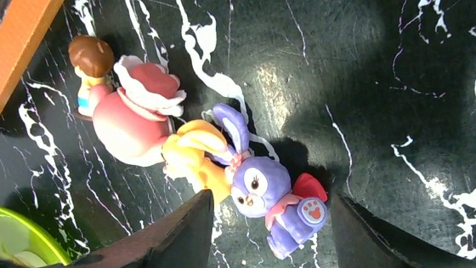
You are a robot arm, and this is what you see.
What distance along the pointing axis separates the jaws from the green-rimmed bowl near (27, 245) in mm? 57
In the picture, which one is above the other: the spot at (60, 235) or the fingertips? the fingertips
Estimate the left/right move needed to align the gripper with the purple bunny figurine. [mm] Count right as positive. -5
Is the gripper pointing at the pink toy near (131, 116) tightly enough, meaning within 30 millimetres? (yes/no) no
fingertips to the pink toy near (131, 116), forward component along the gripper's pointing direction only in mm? 50
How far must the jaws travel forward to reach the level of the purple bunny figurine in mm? 13
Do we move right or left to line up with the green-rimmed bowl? left
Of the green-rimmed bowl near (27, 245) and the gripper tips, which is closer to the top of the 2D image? the gripper tips
